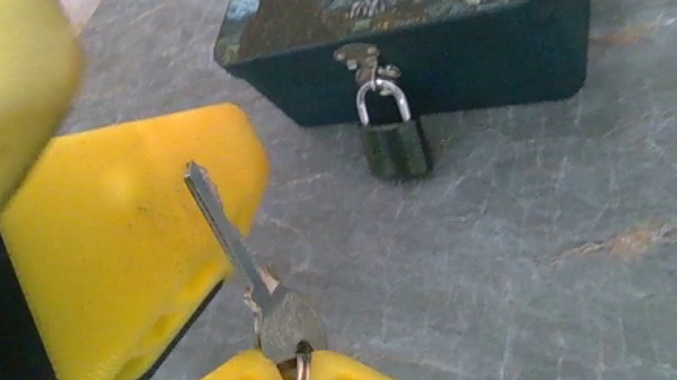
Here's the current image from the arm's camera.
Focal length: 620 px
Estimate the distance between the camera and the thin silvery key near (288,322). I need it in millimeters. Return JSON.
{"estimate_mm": 105}
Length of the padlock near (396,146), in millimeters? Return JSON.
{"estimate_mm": 53}
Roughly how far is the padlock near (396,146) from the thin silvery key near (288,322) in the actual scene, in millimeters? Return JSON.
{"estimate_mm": 202}
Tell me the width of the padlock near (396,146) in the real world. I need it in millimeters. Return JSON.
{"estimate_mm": 31}
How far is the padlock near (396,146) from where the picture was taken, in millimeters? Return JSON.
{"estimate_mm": 298}
